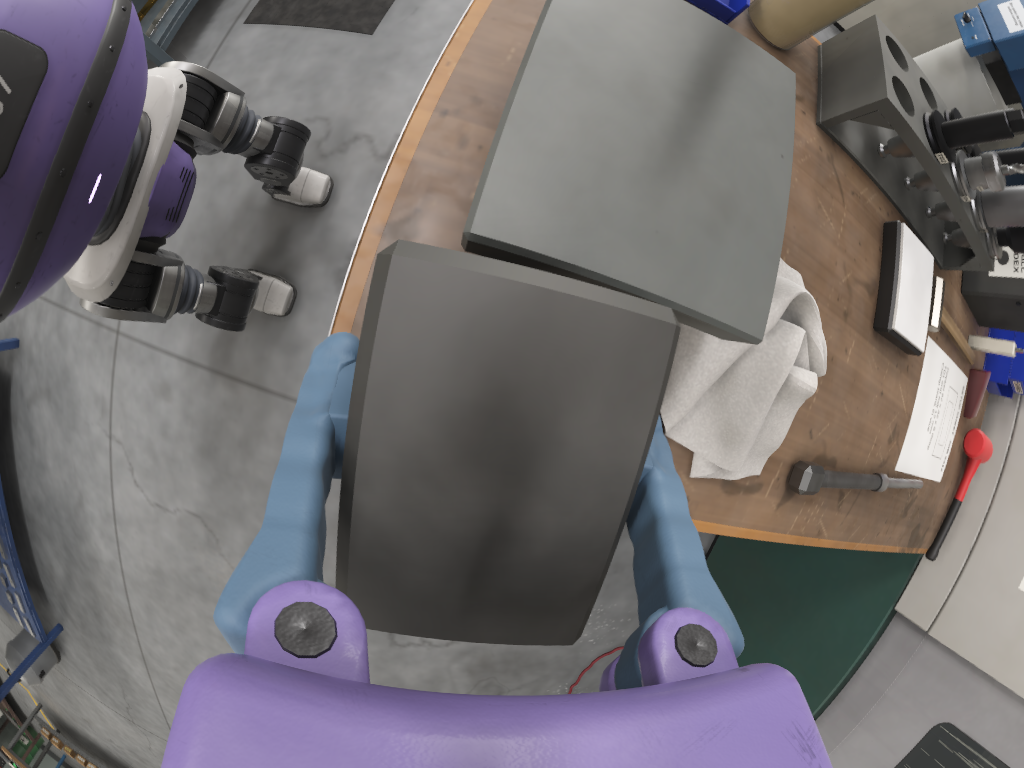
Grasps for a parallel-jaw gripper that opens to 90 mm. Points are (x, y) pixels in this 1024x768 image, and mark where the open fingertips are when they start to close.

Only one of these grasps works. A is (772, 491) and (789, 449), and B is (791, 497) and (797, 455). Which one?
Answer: B

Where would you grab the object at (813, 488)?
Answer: [[792, 494], [808, 455]]

